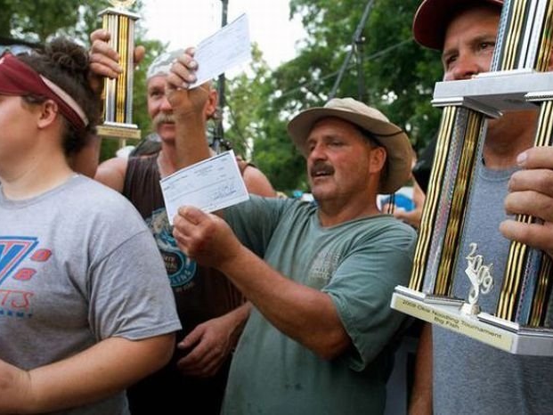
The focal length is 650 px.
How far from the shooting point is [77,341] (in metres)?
1.83

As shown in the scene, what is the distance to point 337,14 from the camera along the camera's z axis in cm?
2450

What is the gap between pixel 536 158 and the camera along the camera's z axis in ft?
3.42

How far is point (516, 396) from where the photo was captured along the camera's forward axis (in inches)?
56.1

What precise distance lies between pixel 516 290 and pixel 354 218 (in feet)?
4.36

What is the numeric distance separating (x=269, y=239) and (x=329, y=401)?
74 cm

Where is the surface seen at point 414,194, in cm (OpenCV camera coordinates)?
(114, -11, 533)

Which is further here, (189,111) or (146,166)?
(146,166)

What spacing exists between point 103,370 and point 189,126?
0.87 m

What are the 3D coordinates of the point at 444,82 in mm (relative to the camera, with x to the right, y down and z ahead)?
(338, -251, 1299)

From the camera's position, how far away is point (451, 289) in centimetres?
127

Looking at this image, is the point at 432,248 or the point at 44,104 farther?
the point at 44,104

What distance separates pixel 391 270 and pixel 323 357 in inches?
13.8

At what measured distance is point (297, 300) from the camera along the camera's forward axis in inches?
76.1

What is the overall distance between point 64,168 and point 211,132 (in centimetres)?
404

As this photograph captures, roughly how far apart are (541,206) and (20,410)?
136 cm

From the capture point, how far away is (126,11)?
2249mm

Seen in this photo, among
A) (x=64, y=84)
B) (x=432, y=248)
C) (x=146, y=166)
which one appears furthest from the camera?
(x=146, y=166)

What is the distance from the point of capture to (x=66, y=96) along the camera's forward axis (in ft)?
6.70

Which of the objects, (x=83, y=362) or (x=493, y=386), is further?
(x=83, y=362)

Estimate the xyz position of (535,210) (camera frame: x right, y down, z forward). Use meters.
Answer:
(0.41, 0.00, 1.04)

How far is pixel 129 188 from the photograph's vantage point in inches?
117

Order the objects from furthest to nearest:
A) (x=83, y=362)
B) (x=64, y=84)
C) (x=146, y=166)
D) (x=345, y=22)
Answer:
1. (x=345, y=22)
2. (x=146, y=166)
3. (x=64, y=84)
4. (x=83, y=362)
